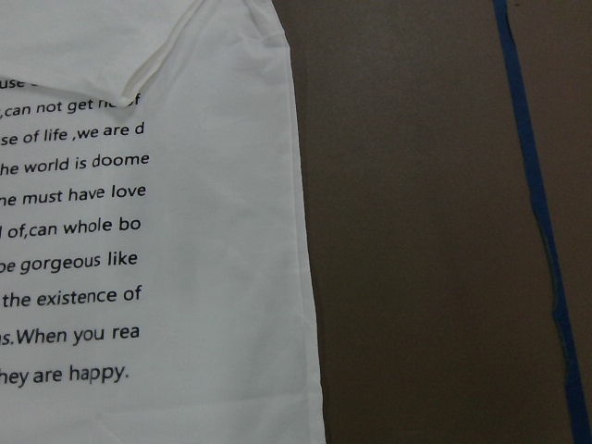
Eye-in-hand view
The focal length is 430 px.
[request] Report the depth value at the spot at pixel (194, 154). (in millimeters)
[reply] Roughly 287 millimeters.
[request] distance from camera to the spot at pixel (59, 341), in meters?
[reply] Roughly 0.258 meters.
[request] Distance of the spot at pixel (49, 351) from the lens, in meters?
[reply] Roughly 0.257 meters.
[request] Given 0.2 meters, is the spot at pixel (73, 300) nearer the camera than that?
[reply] Nope.
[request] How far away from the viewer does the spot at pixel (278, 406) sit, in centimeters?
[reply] Roughly 24.1 centimeters.
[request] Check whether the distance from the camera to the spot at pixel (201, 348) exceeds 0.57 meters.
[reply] Nope.
